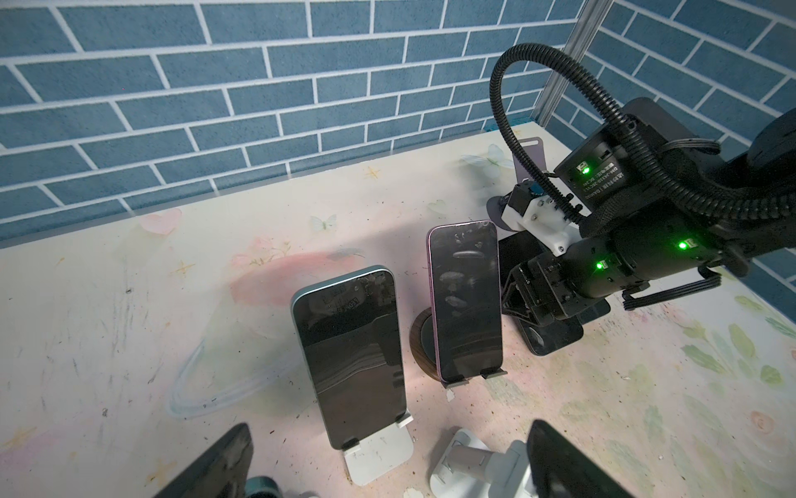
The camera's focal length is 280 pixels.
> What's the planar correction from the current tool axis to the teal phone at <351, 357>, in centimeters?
left by 2.7 cm / down by 5.7 cm
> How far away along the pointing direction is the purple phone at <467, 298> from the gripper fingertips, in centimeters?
roughly 16.4 cm
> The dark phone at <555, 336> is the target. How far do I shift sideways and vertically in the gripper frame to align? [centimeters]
right by 21.6 cm / down by 15.0 cm
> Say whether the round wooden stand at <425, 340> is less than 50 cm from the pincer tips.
yes
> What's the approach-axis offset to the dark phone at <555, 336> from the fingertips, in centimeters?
roughly 22.0 cm
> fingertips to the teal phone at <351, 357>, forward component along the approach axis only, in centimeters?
roughly 8.9 cm
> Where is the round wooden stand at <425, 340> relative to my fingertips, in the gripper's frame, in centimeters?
right by 4.3 cm / down by 13.4 cm / forward by 19.5 cm
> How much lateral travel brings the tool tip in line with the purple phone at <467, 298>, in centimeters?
right by 7.5 cm
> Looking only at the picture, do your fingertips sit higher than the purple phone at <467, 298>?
no
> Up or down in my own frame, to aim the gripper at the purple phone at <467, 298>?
down
